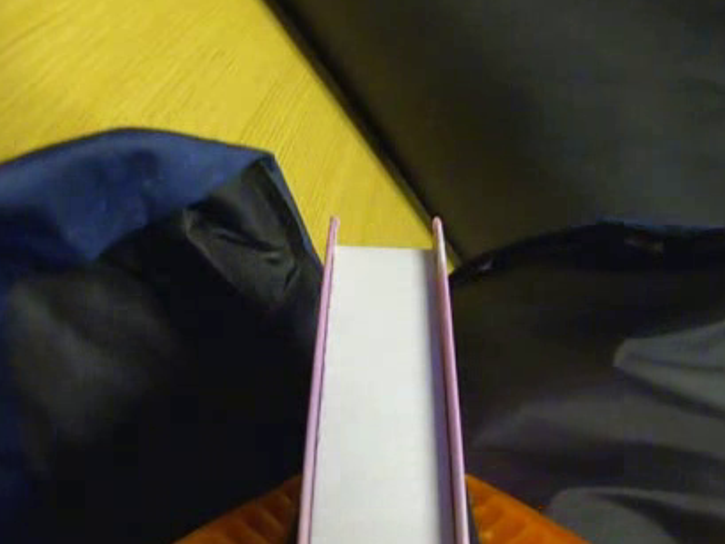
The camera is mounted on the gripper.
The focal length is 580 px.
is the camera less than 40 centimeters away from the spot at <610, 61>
yes
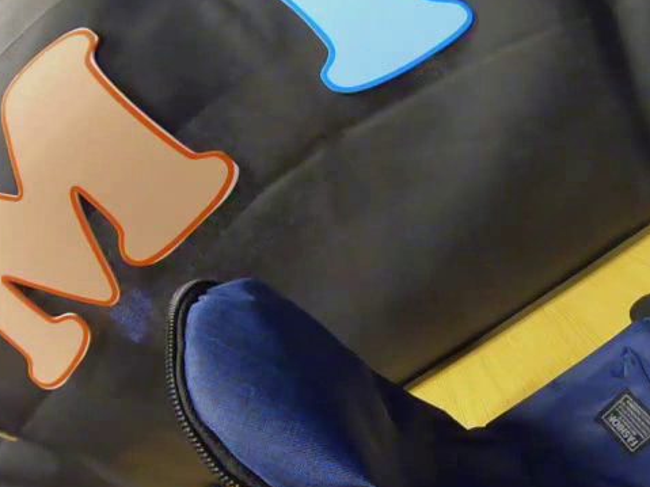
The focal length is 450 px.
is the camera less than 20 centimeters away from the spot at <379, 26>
no
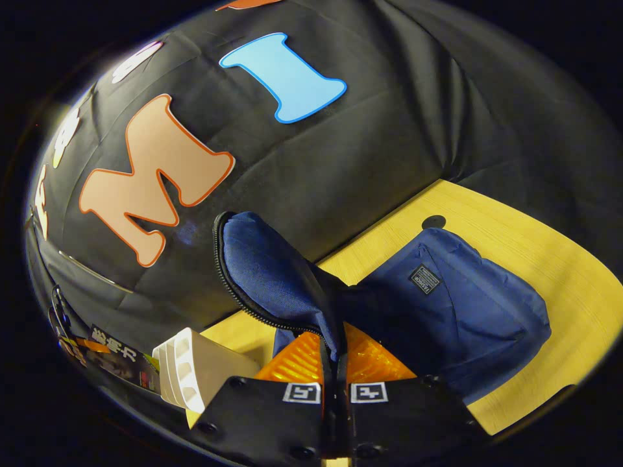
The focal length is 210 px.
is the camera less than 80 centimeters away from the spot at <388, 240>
yes
